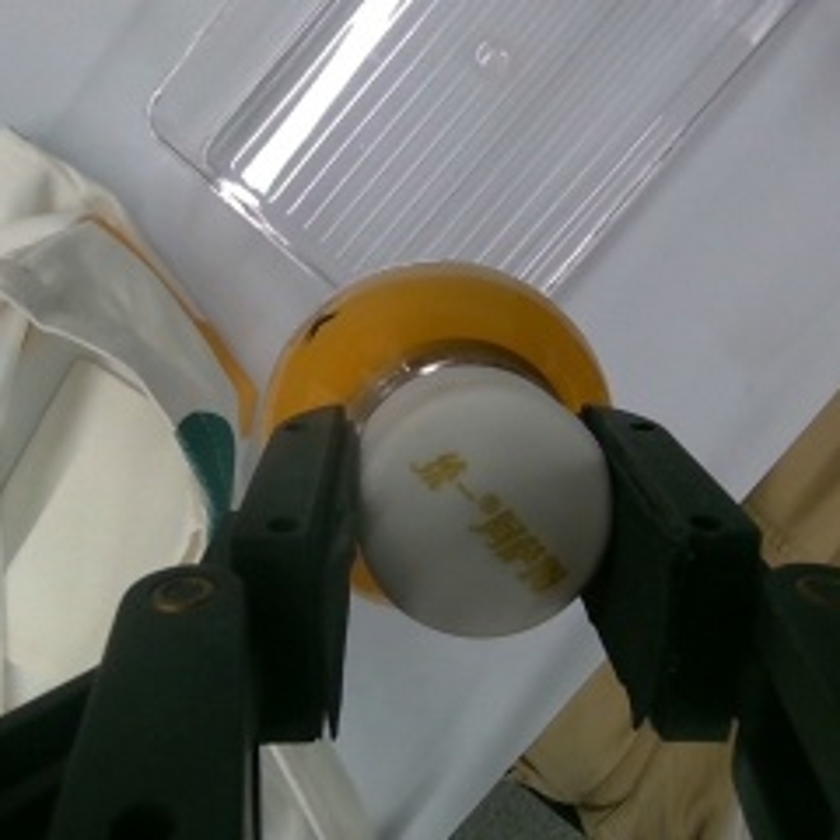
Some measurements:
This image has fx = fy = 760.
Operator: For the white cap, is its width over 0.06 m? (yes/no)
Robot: No.
